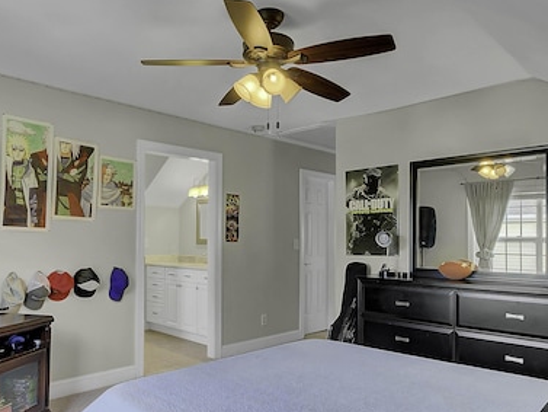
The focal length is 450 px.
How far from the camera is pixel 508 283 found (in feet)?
10.7

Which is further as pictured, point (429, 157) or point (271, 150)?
point (271, 150)

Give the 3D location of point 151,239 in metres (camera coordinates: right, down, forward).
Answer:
(-1.85, 0.52, 6.81)

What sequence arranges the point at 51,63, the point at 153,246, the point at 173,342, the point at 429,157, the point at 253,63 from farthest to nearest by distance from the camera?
the point at 153,246 → the point at 173,342 → the point at 429,157 → the point at 51,63 → the point at 253,63

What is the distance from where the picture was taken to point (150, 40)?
110 inches

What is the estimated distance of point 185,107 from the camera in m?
4.16

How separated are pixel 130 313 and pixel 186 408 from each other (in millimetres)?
2632

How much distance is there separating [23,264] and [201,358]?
2022mm

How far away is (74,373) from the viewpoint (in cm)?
357

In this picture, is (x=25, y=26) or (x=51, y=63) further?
(x=51, y=63)

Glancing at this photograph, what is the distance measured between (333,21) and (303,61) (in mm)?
438

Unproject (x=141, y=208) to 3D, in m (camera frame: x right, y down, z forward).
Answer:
(-1.21, 0.04, 4.11)

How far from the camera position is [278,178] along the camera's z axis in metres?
5.42

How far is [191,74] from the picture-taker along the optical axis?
11.1 feet

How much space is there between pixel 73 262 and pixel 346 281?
95.3 inches

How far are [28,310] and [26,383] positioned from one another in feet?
2.58

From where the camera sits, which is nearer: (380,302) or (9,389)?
(9,389)

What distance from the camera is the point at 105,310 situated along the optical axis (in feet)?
12.5

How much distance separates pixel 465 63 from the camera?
10.2 ft

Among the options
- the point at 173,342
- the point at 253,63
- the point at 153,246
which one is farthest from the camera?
the point at 153,246

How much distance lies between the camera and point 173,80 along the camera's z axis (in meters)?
3.51

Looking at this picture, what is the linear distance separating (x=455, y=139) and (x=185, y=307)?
3.58m

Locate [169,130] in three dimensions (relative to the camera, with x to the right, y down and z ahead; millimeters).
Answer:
(-1007, -714, 4398)
